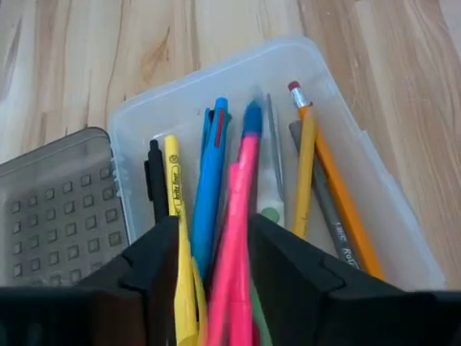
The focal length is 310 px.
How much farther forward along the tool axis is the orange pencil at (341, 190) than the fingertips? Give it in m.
0.053 m
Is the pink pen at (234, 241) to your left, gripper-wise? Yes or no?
No
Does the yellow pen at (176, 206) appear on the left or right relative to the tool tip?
Left
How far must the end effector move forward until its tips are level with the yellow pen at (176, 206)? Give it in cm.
7.0 cm
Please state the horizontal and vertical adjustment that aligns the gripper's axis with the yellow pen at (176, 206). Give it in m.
0.016 m to the left, then 0.024 m down
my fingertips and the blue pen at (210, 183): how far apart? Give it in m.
0.075 m
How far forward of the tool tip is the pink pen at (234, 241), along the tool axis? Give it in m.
0.046 m
